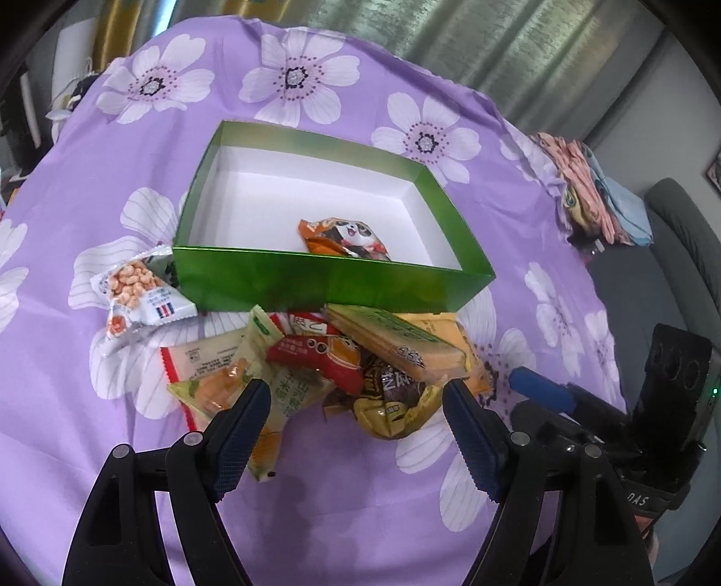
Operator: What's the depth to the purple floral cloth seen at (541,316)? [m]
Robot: 0.391
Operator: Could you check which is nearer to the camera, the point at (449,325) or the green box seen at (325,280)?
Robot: green box seen at (325,280)
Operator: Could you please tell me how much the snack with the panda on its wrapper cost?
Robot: Sorry, the photo can't show its price.
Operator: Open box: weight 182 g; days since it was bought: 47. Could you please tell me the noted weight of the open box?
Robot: 182 g
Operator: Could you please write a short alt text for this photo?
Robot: A gripper reaches toward wrapped snacks beside an open green box on a purple floral tablecloth.
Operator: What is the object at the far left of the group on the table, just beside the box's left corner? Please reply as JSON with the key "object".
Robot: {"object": "snack packet with a picture of round tan pieces on it"}
